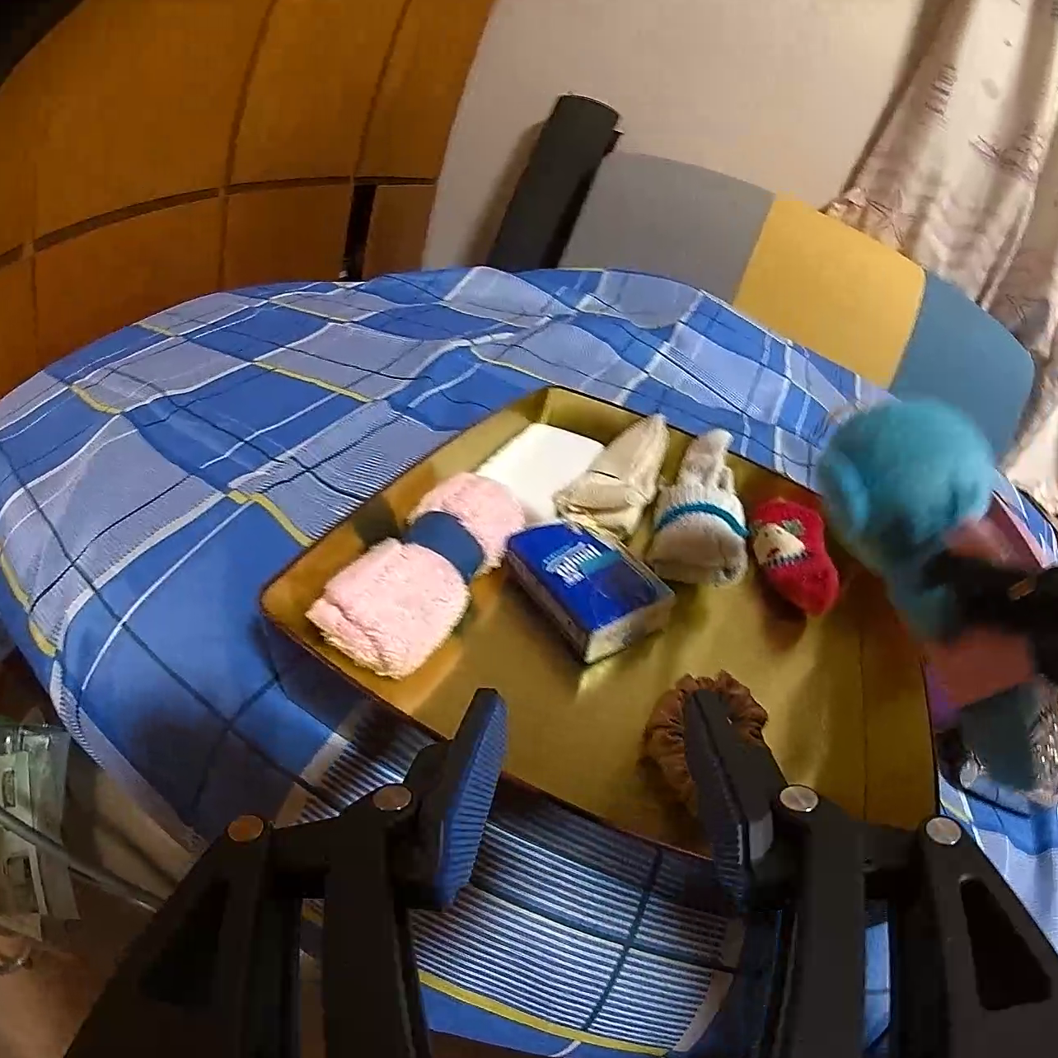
With a dark bar growing down from the image's top, would the brown scrunchie located at (667, 727) stay uncovered longer than the white block located at (539, 464)?

Yes

After a horizontal flip (left swapped with right), which half of the image would the toy located at (905, 501) be in, left or right?

Left

If a caption for this image read 'the red sock located at (794, 554) is on the right, the blue tissue pack located at (588, 587) is on the left', would the caption contain an error?

No

After rotating the picture a whole turn, is the cream sock located at (617, 476) on the left or right of the toy located at (905, 501)?

Left

